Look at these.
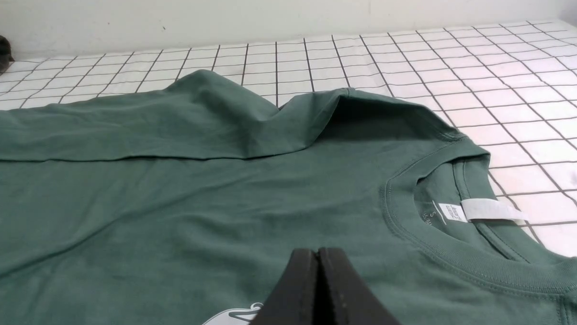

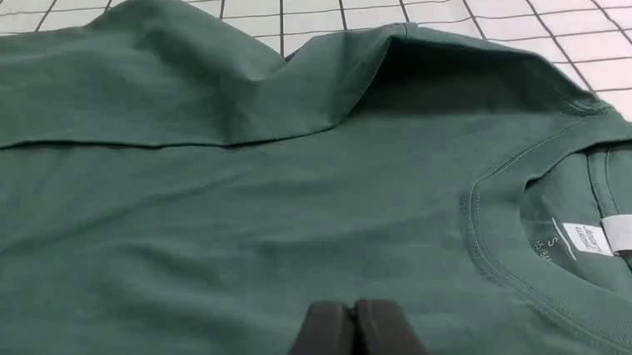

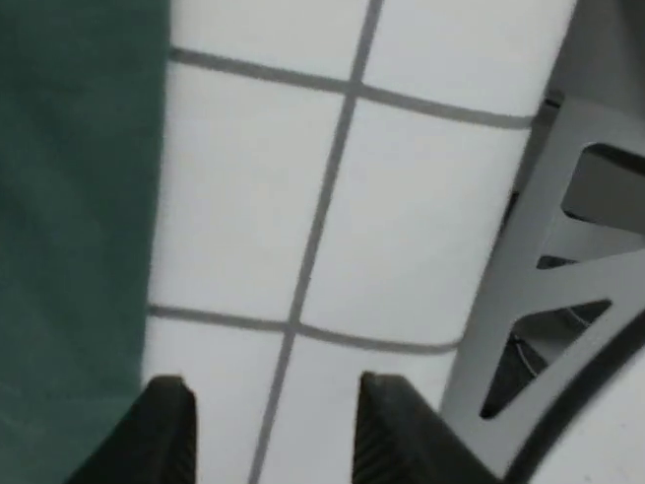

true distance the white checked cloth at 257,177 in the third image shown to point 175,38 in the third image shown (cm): 2.9
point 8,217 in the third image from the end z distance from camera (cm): 38.7
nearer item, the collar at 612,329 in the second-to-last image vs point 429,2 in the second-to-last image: collar at 612,329 in the second-to-last image
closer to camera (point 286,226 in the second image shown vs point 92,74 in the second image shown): point 286,226 in the second image shown
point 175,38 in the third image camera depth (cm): 14.3
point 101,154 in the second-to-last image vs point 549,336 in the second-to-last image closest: point 549,336 in the second-to-last image
